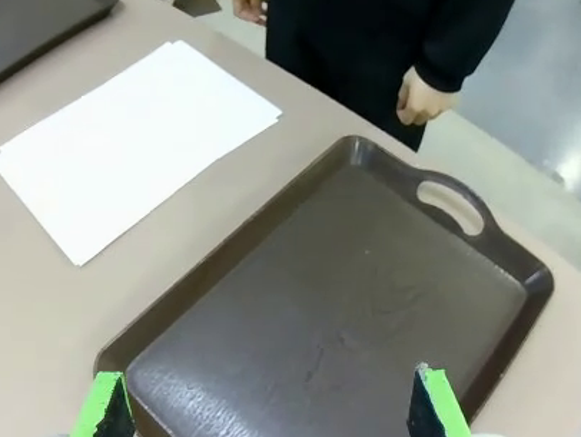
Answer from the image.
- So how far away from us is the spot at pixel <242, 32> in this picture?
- 214 cm
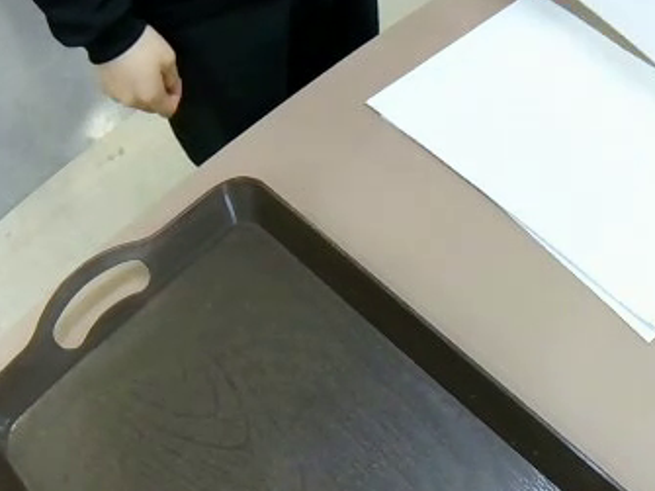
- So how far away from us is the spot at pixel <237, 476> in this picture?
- 43 cm
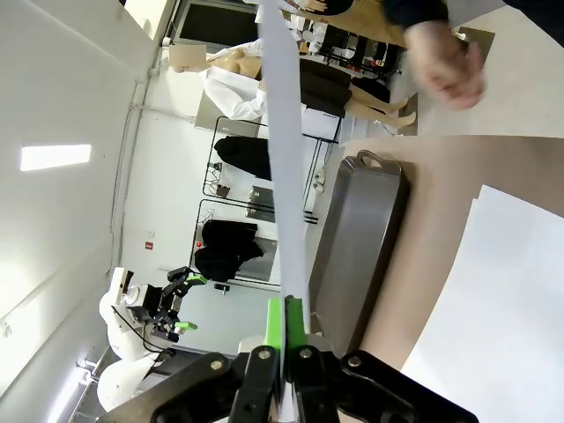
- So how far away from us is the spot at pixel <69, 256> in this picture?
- 285 cm
